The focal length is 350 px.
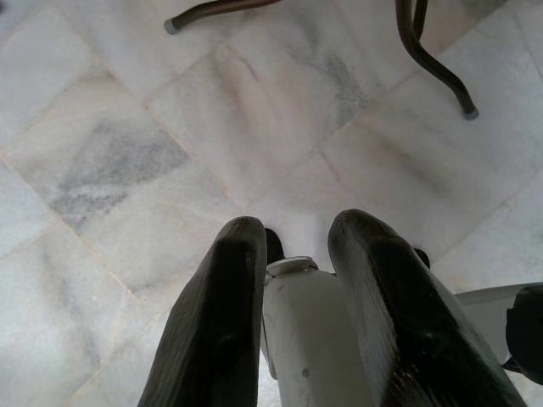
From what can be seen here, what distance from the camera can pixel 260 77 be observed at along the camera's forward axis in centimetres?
68.3

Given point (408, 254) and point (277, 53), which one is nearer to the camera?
point (408, 254)

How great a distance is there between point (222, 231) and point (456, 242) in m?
0.708

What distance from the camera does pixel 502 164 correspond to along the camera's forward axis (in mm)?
713

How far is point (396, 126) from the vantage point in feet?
2.292

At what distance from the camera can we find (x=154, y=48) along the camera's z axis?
0.670m

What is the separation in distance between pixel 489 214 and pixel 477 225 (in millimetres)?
37

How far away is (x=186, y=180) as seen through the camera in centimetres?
65.5

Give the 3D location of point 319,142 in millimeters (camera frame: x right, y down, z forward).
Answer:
(86, -121, 683)

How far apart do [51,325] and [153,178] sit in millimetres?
324

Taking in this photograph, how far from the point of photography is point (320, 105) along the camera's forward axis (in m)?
0.689

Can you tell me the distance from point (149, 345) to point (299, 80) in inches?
22.98

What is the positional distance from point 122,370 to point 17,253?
0.947 ft

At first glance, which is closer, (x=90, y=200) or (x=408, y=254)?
(x=408, y=254)

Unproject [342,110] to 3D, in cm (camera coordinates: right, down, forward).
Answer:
(13.3, -18.8, 69.2)

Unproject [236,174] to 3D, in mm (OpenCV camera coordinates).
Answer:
(-77, -57, 664)

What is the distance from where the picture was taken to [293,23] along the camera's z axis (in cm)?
69.8

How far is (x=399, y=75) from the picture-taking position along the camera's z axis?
70.8cm

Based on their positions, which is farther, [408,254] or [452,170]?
[452,170]

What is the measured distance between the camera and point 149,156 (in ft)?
2.145

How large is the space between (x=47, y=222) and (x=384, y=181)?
2.131 feet
